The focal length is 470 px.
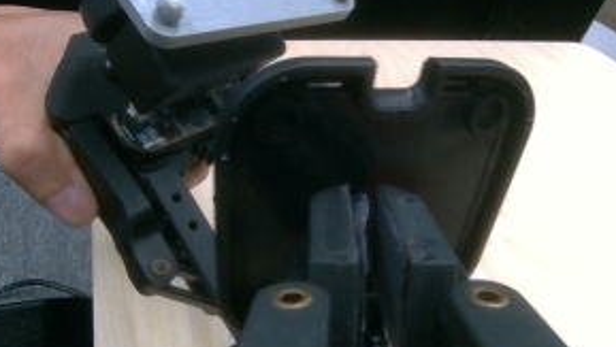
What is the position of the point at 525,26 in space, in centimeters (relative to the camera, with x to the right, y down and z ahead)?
(50.3, -33.9, 106.7)

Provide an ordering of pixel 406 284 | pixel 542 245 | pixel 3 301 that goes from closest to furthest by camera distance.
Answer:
pixel 406 284 → pixel 542 245 → pixel 3 301

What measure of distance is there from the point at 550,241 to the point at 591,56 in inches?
14.05

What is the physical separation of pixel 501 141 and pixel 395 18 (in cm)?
96.4

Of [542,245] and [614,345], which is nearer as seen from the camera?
[614,345]

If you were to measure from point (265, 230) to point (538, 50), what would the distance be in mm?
532

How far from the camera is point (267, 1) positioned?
124mm

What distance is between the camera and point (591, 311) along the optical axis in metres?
0.256

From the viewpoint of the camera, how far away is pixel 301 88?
0.296 ft

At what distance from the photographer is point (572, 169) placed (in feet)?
1.183

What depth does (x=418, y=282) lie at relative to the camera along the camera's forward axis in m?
0.073

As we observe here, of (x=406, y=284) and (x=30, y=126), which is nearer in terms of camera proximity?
(x=406, y=284)

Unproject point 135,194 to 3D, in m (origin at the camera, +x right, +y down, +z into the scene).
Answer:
(-0.053, 0.007, 0.144)

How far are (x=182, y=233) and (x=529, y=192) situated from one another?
0.272 meters

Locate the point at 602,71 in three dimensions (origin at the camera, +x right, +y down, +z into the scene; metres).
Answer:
(0.332, -0.115, 0.516)

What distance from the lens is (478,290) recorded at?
0.235ft

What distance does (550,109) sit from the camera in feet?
1.409

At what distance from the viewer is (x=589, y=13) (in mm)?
1084

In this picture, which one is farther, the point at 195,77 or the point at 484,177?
the point at 195,77

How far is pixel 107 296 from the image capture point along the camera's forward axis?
22.4 cm

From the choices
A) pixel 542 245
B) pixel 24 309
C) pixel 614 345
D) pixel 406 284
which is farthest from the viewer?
pixel 24 309

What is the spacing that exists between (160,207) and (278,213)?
0.061 metres

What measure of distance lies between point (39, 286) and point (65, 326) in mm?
570
